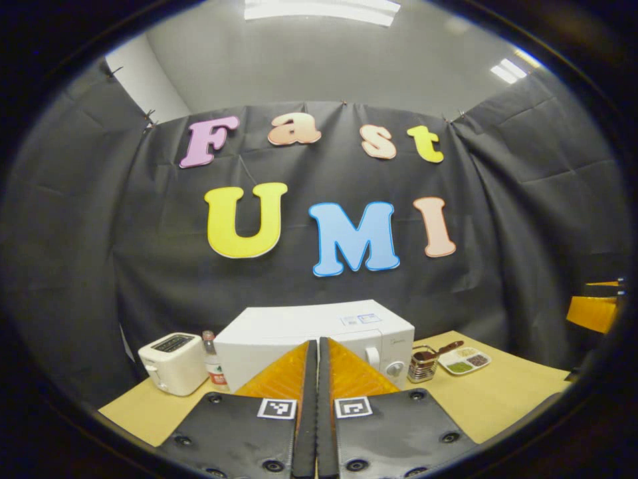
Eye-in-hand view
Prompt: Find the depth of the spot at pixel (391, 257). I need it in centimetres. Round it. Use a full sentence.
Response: The estimated depth of the spot at pixel (391, 257) from the camera is 83 cm.

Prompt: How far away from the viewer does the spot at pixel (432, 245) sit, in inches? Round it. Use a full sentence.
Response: The spot at pixel (432, 245) has a depth from the camera of 34 in.

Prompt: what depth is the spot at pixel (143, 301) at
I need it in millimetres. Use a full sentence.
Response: From the viewpoint of this photo, the spot at pixel (143, 301) is 634 mm away.

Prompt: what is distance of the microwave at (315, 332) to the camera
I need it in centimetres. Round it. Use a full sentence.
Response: The range from the camera to the microwave at (315, 332) is 41 cm.

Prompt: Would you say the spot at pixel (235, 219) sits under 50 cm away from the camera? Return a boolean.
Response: false

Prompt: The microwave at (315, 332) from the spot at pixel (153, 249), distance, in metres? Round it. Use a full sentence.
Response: The real-world distance between the microwave at (315, 332) and the spot at pixel (153, 249) is approximately 0.76 m.

